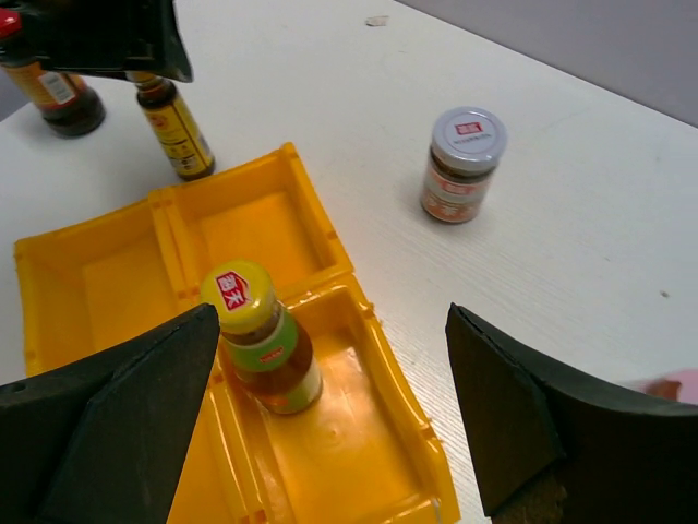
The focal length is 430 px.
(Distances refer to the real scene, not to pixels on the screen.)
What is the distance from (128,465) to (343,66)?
1.749 feet

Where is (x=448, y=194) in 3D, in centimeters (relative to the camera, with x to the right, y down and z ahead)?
(8.9, -6.6, 38.4)

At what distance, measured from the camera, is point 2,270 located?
41.9cm

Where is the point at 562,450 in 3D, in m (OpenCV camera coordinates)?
(0.035, 0.030, 0.069)

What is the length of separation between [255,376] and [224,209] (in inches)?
9.46

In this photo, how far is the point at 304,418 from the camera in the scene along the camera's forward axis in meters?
0.345

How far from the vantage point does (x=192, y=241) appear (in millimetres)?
348

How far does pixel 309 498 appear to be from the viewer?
319 mm

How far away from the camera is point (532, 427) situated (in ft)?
0.262

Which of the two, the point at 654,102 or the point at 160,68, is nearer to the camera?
the point at 160,68

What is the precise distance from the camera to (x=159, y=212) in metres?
0.348

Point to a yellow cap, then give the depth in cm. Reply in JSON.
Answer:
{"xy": [240, 293], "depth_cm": 18.9}

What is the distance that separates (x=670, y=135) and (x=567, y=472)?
53.9cm

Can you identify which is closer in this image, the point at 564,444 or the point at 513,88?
the point at 564,444

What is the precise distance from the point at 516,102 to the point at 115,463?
0.529m

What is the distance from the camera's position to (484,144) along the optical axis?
0.346 m

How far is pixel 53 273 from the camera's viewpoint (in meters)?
0.365

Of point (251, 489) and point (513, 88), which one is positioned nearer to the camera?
point (251, 489)
